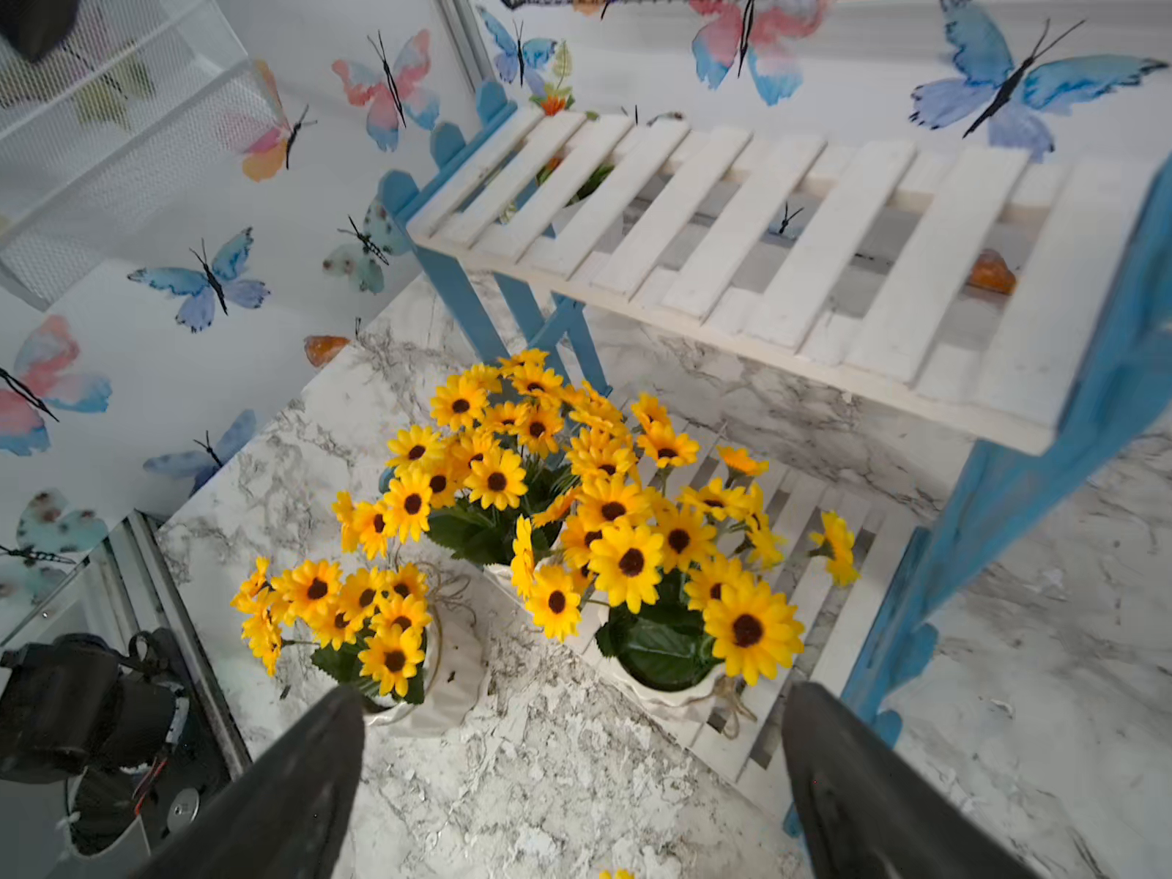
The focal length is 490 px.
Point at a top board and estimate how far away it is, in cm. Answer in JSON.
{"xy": [807, 252], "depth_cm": 17.0}
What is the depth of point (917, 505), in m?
0.378
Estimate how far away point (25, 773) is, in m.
0.362
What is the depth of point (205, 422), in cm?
68.2
